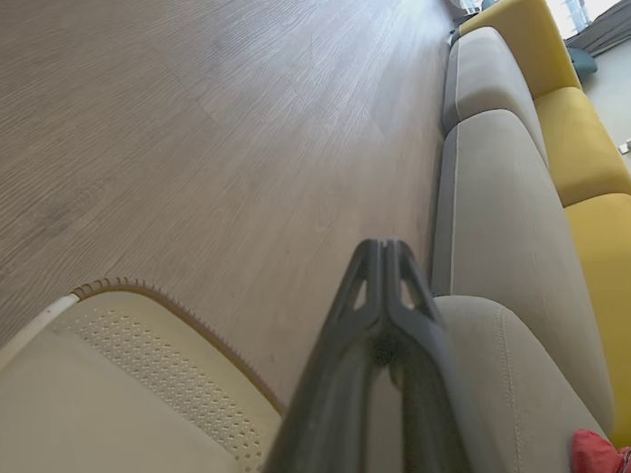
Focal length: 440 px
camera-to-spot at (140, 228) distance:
24 inches
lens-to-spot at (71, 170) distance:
23 inches
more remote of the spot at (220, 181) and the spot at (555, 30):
the spot at (555, 30)
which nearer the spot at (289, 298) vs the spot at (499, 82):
the spot at (289, 298)
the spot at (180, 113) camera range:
29 inches
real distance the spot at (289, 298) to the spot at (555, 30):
107 inches
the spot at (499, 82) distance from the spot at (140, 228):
66 inches
